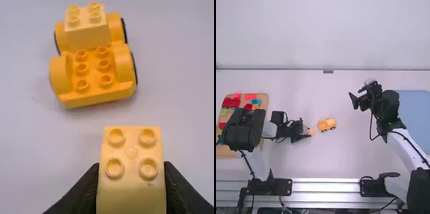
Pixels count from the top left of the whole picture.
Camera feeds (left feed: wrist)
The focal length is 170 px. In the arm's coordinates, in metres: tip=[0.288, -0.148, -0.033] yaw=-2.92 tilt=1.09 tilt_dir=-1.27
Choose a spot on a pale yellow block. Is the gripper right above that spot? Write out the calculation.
Pale yellow block: at (86, 29)
Spot straight below the gripper: (132, 171)
Error right in the picture ≈ -0.029 m
Error up in the picture ≈ 0.094 m
Picture right, in the arm's axes = (cos(yaw), sin(yaw)) = (cos(-2.92), sin(-2.92)) = (-0.976, -0.220)
Picture up, in the arm's axes = (-sin(yaw), cos(yaw)) = (0.220, -0.976)
Move = error right × picture right + error up × picture up = -0.029 × (-0.976, -0.220) + 0.094 × (0.220, -0.976) = (0.049, -0.085) m
Goal = tip + move = (0.288, -0.148) + (0.049, -0.085) = (0.337, -0.233) m
Length of the move = √(0.049² + (-0.085)²) = 0.098 m
Lined up (within 0.02 m)? 0.098 ≥ 0.02, so no
